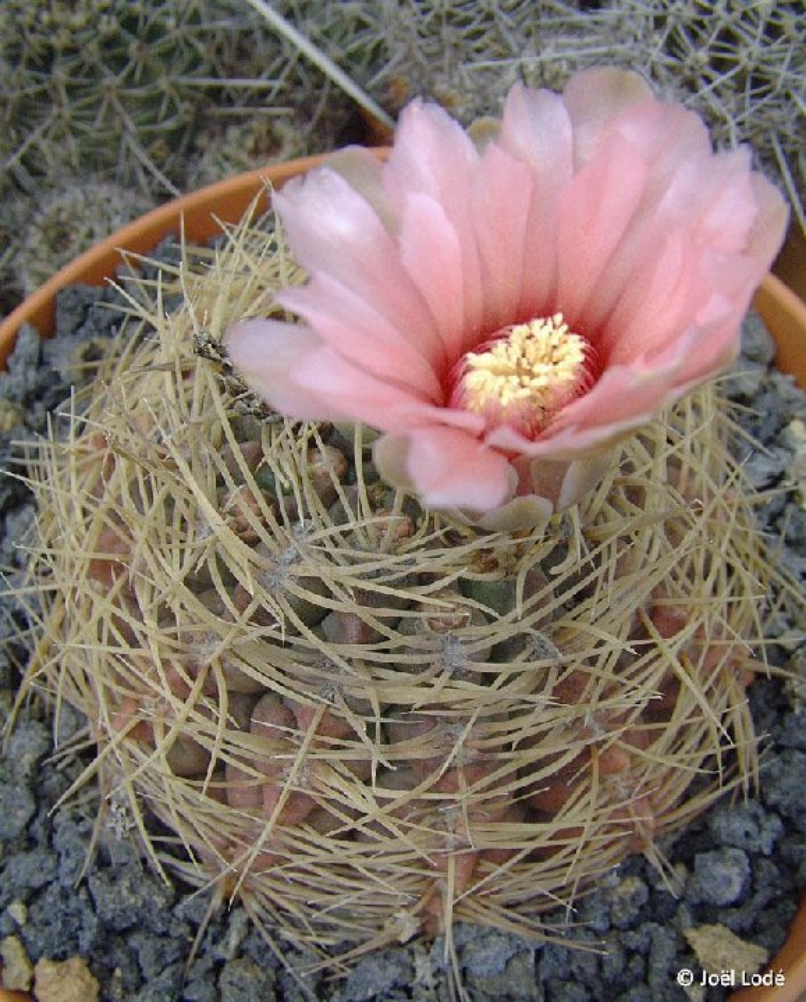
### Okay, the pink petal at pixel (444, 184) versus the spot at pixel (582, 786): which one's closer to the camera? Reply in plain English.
The pink petal at pixel (444, 184), I think.

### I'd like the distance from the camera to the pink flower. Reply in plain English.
About 14.7 centimetres from the camera.

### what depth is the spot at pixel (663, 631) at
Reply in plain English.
Looks like 17.5 centimetres.

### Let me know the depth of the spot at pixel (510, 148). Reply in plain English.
It's roughly 14.1 centimetres from the lens.

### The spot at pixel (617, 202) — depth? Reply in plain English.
Depth: 13.8 centimetres.

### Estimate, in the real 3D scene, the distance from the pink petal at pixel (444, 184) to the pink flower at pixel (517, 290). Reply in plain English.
Roughly 1.3 centimetres in a straight line.

